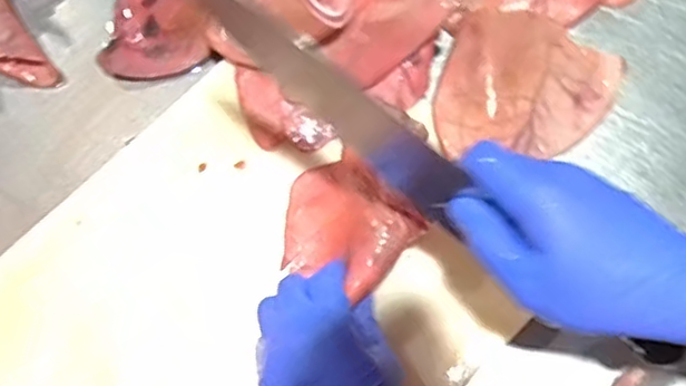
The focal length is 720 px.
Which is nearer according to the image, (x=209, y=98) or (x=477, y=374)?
(x=477, y=374)

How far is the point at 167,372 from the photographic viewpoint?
1.669ft

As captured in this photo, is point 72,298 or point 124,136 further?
point 124,136

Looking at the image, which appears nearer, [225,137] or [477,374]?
[477,374]

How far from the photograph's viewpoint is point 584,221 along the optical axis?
0.35 m

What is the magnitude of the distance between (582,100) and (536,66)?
0.04 meters

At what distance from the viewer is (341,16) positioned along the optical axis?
0.50 meters

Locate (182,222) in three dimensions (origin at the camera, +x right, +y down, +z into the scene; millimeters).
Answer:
(-119, 22, 535)

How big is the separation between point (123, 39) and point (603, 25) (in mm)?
386

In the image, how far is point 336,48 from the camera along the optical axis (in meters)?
0.52

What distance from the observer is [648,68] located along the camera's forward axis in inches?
22.16

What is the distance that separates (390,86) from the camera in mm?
535

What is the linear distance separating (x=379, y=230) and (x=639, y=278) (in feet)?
0.57

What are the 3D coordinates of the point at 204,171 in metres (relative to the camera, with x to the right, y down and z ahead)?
(-0.104, -0.016, 0.541)

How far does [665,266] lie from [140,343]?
348 mm

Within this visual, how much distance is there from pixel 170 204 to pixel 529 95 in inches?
11.01

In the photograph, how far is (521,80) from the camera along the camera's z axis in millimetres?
541

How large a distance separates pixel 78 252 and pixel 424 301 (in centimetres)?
25.5

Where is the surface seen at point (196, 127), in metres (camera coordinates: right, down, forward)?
(-0.111, -0.050, 0.551)

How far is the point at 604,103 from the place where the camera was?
0.55 metres

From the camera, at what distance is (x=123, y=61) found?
590mm
